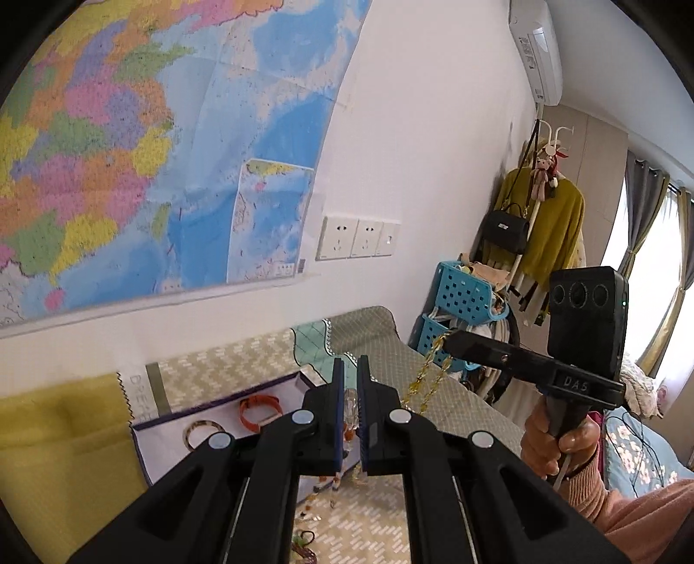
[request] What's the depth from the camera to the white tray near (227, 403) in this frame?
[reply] Roughly 34.9 cm.
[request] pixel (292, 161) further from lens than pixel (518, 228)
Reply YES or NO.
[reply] NO
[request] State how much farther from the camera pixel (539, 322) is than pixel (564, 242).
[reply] Looks like 18.0 cm.
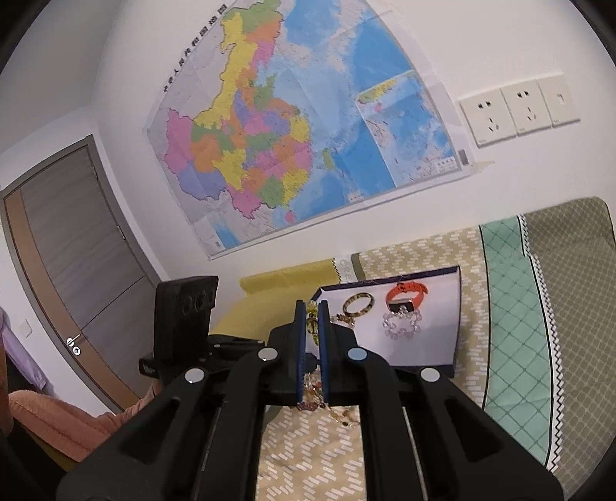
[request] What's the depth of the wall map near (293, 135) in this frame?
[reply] Roughly 47.1 cm.
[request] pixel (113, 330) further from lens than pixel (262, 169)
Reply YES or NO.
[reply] YES
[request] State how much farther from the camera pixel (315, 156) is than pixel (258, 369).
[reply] Looks like 40.5 cm.
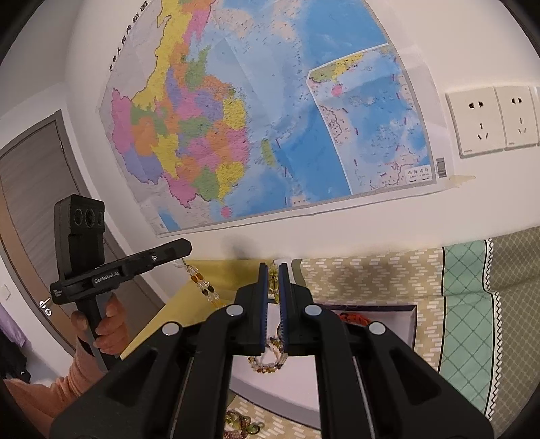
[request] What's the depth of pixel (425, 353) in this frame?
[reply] Roughly 16.7 cm.
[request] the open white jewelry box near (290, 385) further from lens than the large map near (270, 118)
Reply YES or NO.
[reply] NO
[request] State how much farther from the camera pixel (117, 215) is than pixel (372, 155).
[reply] Looks like 79.9 cm.
